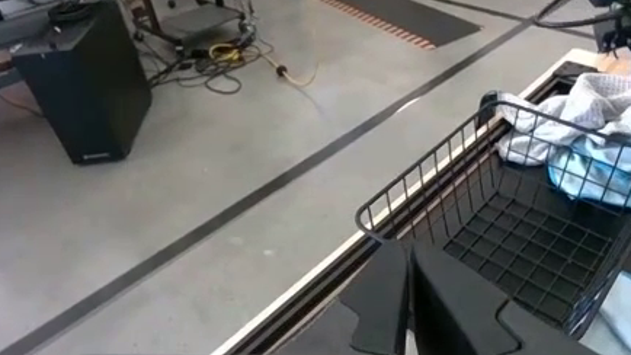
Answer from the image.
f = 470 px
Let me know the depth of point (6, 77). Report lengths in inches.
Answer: The camera is 108.9 in from point (6, 77).
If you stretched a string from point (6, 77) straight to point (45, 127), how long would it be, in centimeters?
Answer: My estimate is 34.6 cm.
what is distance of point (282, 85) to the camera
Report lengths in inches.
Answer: Roughly 108.4 in from the viewpoint.
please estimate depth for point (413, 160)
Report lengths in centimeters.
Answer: Around 206.3 cm.
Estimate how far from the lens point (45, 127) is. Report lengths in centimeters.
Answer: I'd estimate 275.0 cm.
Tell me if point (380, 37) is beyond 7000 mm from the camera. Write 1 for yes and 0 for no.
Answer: 0
